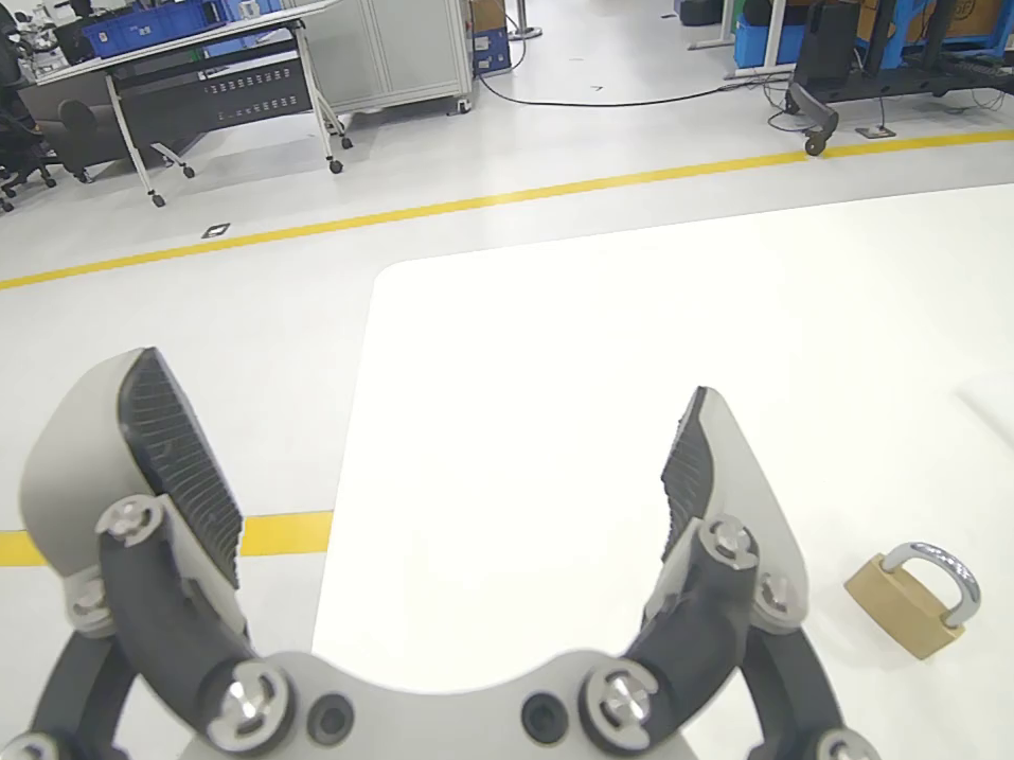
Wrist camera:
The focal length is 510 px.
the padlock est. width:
45 mm
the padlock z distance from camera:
217 mm
